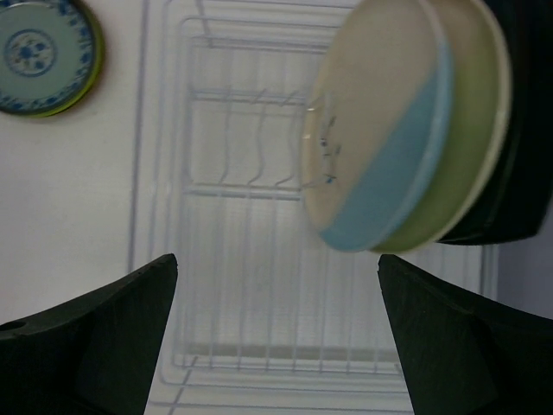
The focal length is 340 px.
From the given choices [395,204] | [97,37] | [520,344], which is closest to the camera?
[520,344]

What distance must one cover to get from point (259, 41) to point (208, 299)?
11.95 inches

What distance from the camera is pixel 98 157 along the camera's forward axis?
15.18 inches

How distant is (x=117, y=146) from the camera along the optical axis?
38.6 cm

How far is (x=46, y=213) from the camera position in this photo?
0.383 metres

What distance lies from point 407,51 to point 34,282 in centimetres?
43.8

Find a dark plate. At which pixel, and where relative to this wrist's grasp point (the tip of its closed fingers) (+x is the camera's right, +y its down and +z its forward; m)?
(518,173), offset (0.146, -0.045, 0.055)

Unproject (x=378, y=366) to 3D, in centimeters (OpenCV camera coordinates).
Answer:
(11.2, 18.0, 38.8)

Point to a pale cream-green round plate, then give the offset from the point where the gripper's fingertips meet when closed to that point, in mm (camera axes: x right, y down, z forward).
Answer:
(471, 164), offset (118, -51, 57)

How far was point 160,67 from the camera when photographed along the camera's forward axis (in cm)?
38.9

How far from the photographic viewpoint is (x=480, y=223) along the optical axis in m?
0.211

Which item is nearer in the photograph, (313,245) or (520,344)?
(520,344)

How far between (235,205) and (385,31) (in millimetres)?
229

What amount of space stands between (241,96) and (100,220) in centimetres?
21.5

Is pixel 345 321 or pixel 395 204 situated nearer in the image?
pixel 395 204

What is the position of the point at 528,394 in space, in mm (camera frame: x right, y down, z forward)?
(46, 34, 62)

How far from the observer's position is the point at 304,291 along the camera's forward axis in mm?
388

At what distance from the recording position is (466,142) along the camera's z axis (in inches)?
8.27

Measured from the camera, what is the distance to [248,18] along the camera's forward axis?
0.393m
